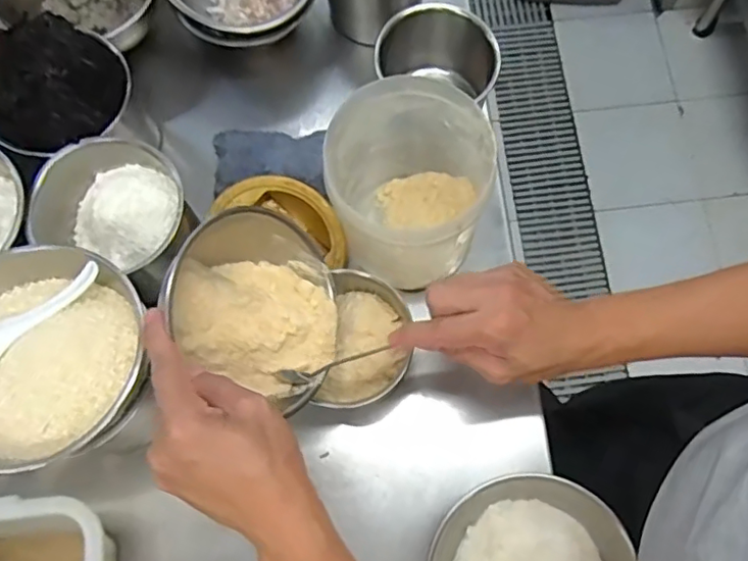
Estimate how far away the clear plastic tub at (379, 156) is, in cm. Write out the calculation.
Endpoints: (410, 75), (410, 292)
True span ≈ 20.4 cm
Apparent span = 292 − 75 = 217 px
Focal length ≈ 580 px
Distance = focal length × true span ÷ apparent span = 580 × 20.4 ÷ 217 = 54.5 cm
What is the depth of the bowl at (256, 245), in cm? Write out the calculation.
Endpoints: (164, 278), (316, 391)
True span ≈ 15.3 cm
Apparent span = √((316 − 164)² + (391 − 278)²) = 189 px
Distance = focal length × true span ÷ apparent span = 580 × 15.3 ÷ 189 = 47.0 cm
